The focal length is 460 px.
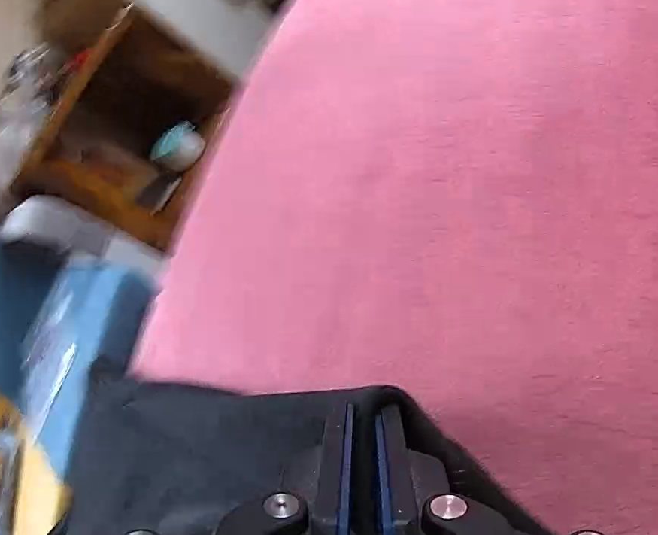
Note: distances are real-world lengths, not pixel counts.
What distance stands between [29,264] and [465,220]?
4.228 feet

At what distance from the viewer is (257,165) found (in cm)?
28.5

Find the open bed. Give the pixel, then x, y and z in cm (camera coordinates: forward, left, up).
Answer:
(626, 104), at (13.4, -10.5, 6.0)

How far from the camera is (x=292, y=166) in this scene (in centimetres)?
25.6

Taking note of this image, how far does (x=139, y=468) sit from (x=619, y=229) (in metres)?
0.246

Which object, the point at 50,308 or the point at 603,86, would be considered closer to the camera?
the point at 603,86

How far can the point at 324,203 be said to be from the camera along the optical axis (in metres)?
0.220

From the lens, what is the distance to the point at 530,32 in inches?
6.97

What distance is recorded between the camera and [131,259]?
2.630 ft

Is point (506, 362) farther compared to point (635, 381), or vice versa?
point (506, 362)

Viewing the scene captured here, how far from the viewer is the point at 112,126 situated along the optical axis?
4.341 ft

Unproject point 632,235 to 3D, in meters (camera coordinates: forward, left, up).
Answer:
(0.117, -0.090, 0.011)

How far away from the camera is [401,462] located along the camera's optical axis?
0.294ft

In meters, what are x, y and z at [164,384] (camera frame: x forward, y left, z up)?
(0.241, 0.092, -0.064)

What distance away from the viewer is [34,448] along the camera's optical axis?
2.530 ft

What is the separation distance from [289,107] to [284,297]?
0.143m

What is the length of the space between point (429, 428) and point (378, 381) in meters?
0.043

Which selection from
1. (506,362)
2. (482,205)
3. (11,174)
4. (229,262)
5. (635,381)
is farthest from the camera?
(11,174)
